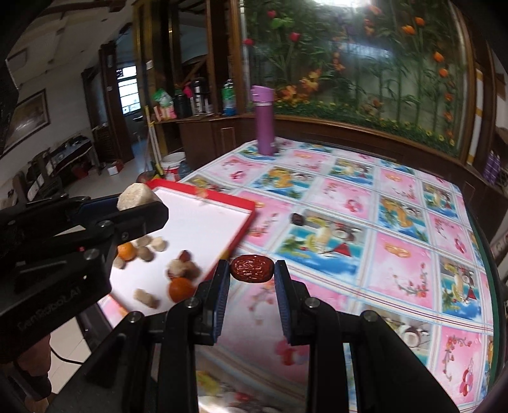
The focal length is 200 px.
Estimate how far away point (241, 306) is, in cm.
21.7
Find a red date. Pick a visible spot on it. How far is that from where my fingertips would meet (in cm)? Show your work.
Where the fingertips would meet: pixel (253, 268), depth: about 12.9 cm
Red date: pixel (252, 268), depth: about 11.7 cm
Forward = object depth - fingertip depth = 11.7 - 12.9 = -1.2 cm
Right of the fingertips: about -0.1 cm
Down from the fingertips: about -0.3 cm
Distance = sqrt(forward^2 + right^2 + down^2) = sqrt((-1.2)^2 + (-0.1)^2 + (-0.3)^2) = 1.2 cm
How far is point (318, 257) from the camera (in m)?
0.270
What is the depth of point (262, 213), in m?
0.362
